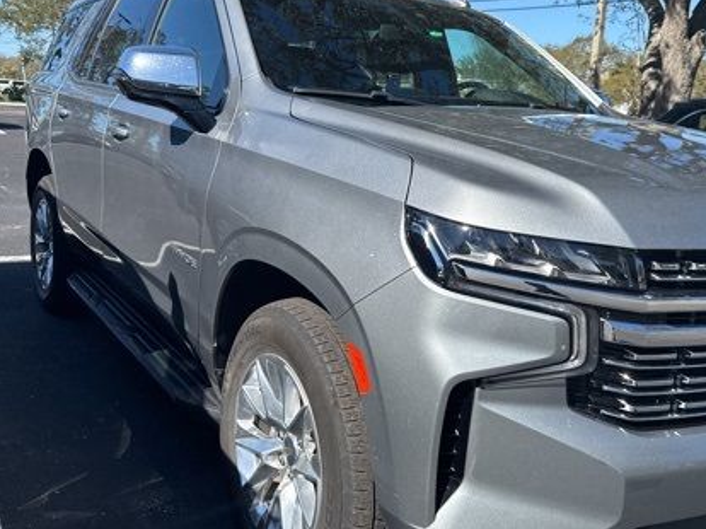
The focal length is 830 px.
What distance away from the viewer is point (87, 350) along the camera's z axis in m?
4.71

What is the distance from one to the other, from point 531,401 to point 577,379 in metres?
0.12

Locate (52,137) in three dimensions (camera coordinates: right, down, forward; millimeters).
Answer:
(-1732, -737, 4875)

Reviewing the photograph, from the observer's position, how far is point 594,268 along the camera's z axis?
182cm

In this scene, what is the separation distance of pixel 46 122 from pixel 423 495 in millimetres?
3935

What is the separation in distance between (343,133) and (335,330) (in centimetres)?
57

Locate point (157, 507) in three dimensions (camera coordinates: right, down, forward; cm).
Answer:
(-71, 89, 311)

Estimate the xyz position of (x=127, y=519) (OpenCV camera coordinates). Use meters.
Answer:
(-0.80, 0.90, 3.03)

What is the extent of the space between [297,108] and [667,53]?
38.0ft

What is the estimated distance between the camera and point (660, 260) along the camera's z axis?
1.83 m

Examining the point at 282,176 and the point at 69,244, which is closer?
the point at 282,176

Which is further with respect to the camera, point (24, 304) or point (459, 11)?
point (24, 304)

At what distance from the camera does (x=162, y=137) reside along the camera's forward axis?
3278 mm

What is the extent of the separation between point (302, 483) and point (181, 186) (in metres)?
1.22

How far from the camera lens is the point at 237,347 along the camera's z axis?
2.63 meters

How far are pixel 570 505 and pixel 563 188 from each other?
0.72m

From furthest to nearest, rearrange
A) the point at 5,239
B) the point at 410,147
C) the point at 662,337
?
the point at 5,239, the point at 410,147, the point at 662,337

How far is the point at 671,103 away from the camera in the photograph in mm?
12429

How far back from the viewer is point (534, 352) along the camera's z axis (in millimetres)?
1793

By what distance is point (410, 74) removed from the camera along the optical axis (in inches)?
126

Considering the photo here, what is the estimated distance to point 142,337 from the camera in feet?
12.0

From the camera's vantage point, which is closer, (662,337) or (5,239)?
(662,337)

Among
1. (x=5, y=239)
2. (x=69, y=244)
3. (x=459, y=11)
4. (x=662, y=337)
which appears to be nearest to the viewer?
(x=662, y=337)
